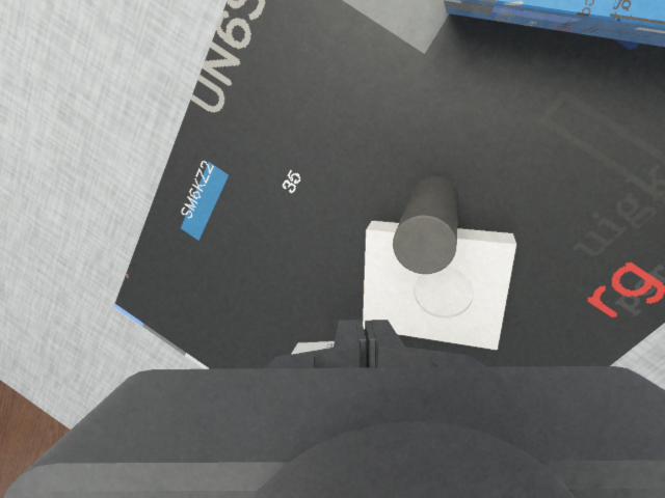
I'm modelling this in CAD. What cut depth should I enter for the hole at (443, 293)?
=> Roughly 0.3 centimetres.
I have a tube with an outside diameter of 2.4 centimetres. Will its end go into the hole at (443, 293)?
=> Yes.
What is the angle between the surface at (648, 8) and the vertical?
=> Roughly 90 deg.
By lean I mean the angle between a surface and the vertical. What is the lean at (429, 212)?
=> Roughly 1 deg.
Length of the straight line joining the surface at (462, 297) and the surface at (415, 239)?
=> Roughly 9.5 centimetres.
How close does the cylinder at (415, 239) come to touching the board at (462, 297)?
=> Roughly 0.4 centimetres.
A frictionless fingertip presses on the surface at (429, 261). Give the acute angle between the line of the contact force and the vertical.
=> Roughly 0 deg.
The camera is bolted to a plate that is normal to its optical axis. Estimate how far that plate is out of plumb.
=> Roughly 63 deg.
